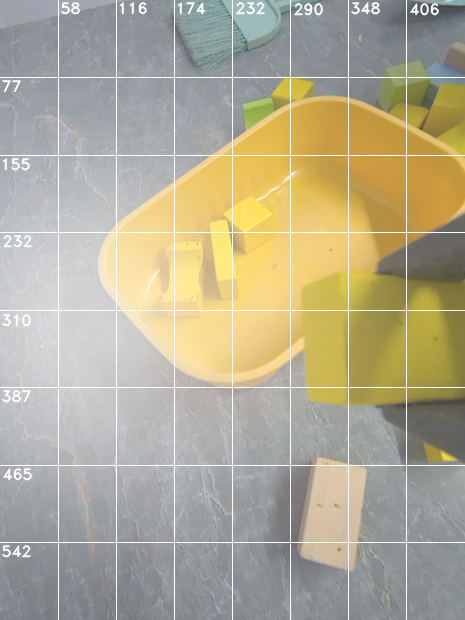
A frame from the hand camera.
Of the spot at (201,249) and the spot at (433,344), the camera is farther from the spot at (201,249).
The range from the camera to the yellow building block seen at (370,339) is 3.3 inches.
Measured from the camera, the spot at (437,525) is 9.1 inches away.
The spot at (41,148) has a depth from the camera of 17.0 inches.
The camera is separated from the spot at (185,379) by 11.3 inches.
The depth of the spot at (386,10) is 18.8 inches.
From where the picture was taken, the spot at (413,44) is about 17.5 inches away.
